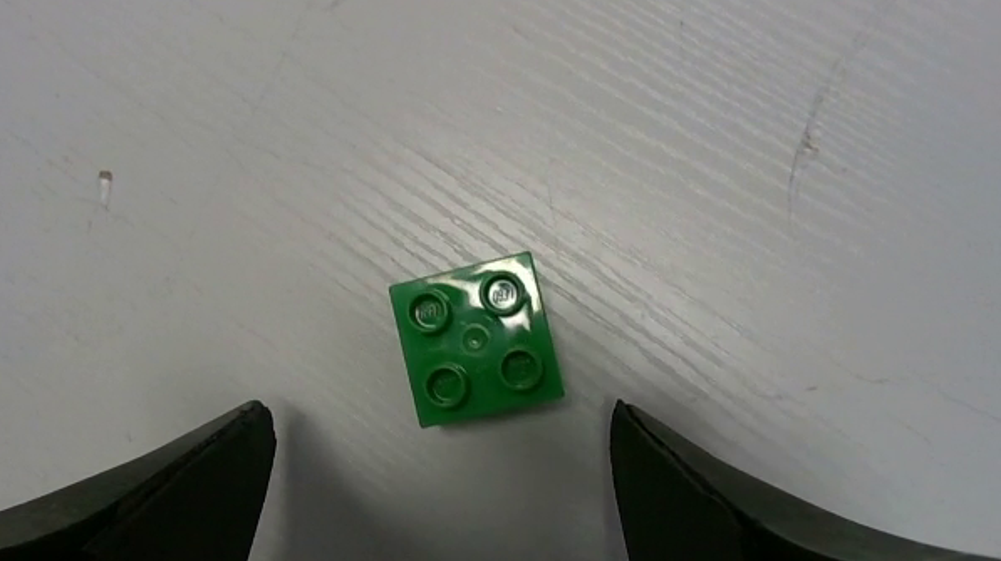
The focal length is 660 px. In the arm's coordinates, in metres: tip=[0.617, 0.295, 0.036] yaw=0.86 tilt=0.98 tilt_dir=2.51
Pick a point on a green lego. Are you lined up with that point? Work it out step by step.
Green lego: at (477, 344)
Going straight down, the gripper lands at: (440, 419)
Gap right in the image ≈ 0.010 m
Gap up in the image ≈ 0.016 m
Image right, in the arm's axes = (cos(yaw), sin(yaw)) = (cos(0.86), sin(0.86)) = (0.652, 0.758)
Image up, in the arm's axes = (-sin(yaw), cos(yaw)) = (-0.758, 0.652)
Move = gap right × image right + gap up × image up = 0.010 × (0.652, 0.758) + 0.016 × (-0.758, 0.652) = (-0.006, 0.018) m
Target = tip + move = (0.617, 0.295) + (-0.006, 0.018) = (0.611, 0.313) m
Length of the move = √((-0.006)² + 0.018²) = 0.019 m
Lined up (within 0.02 m)? 0.019 < 0.02, so yes
